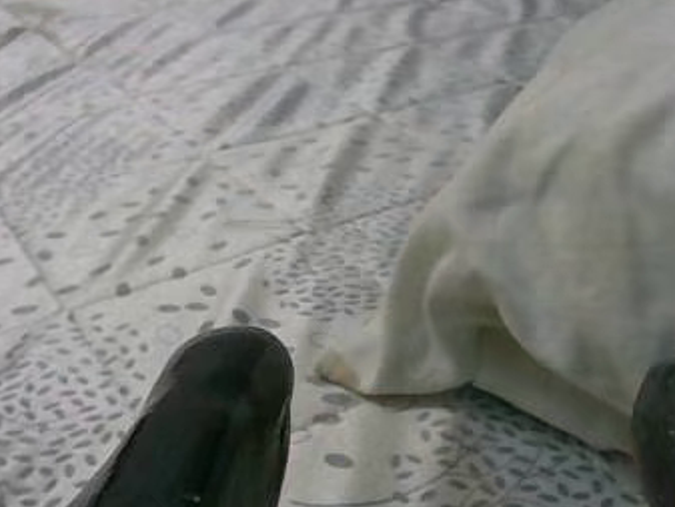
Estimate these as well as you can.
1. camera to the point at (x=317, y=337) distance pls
29 cm.
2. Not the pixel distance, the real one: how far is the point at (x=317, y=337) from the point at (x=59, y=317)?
10 cm.
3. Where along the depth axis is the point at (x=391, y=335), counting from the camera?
25 cm.
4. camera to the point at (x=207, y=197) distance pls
39 cm.
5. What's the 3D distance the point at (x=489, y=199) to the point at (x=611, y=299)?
4 cm.
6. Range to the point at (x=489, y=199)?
21 cm.
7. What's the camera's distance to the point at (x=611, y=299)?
19 cm.
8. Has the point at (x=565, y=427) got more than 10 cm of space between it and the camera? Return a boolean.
True
